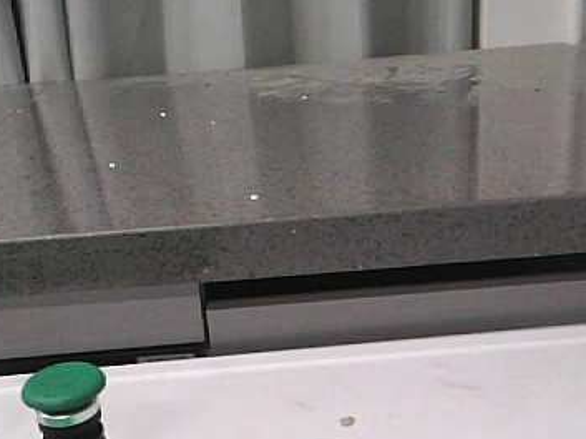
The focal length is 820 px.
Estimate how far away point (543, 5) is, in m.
1.121
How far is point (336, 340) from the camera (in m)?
0.569
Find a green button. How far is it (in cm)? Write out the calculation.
Position in the image: (65, 388)
Edges: (24, 387), (103, 387)
Size in pixels = 103 − 24 = 79 px
True size ≈ 3.7 cm
Distance = focal length × true size ÷ size in pixels = 820 × 3.7 ÷ 79 = 38.4 cm
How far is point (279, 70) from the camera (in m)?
1.085
